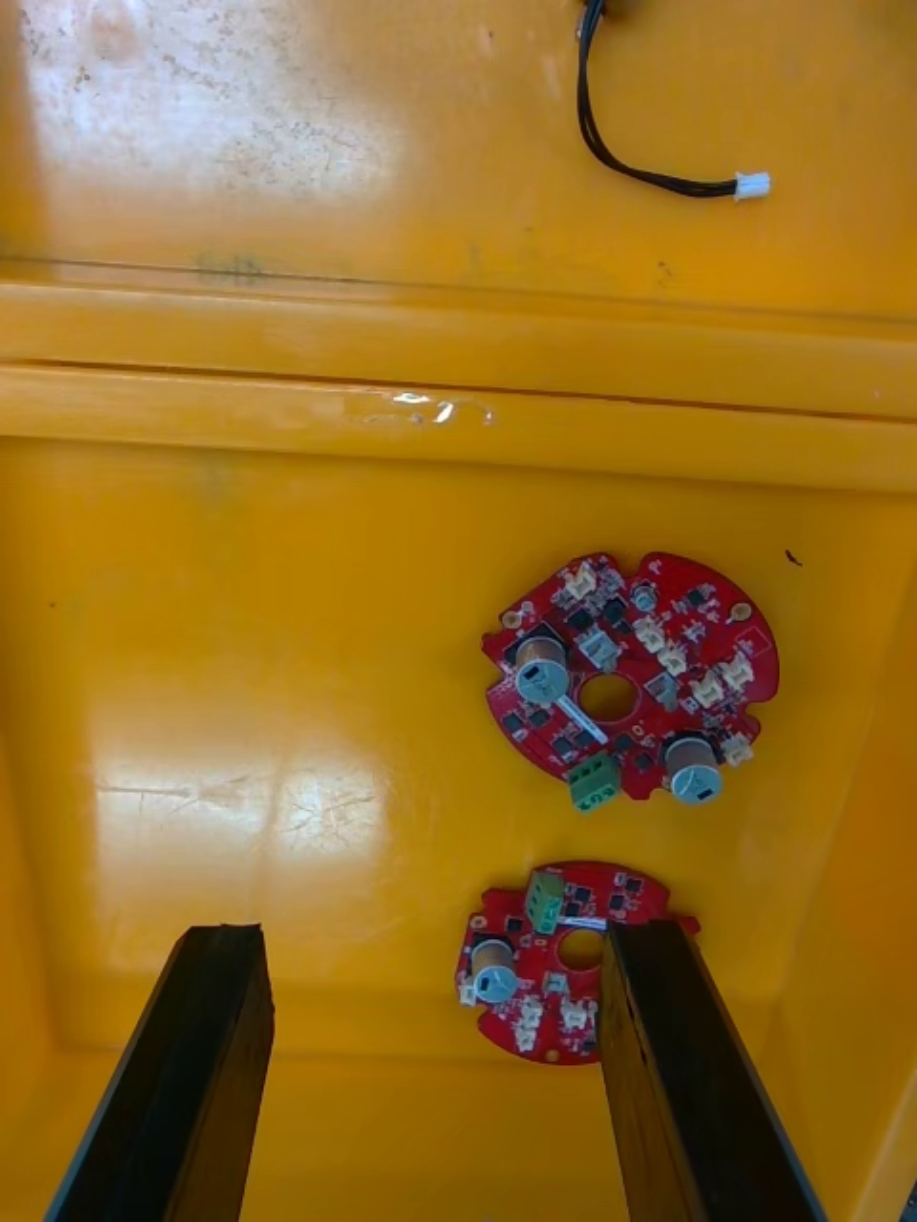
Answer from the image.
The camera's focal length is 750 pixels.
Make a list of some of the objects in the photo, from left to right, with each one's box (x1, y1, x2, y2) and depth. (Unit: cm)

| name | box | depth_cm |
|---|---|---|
| red circuit board | [455, 861, 699, 1065] | 28.9 |
| red circuit board | [481, 552, 779, 800] | 23.3 |

